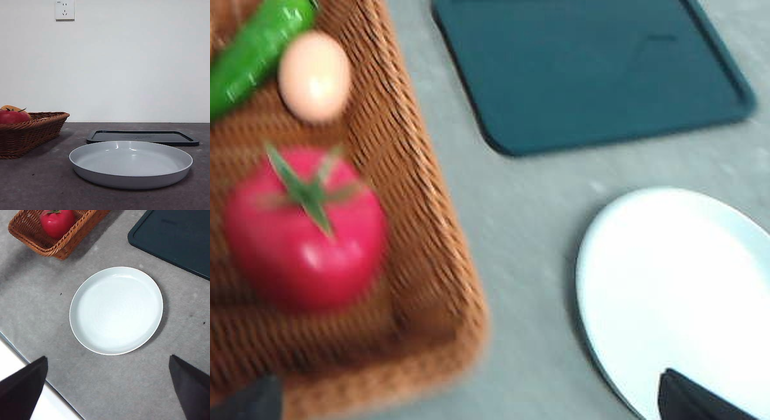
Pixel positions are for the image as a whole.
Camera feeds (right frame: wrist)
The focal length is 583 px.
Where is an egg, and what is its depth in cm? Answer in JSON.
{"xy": [315, 79], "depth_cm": 35.4}
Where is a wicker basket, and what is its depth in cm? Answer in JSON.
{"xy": [438, 249], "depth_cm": 31.6}
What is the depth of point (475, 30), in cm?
47.3
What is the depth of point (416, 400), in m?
0.333
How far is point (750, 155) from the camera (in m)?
0.503
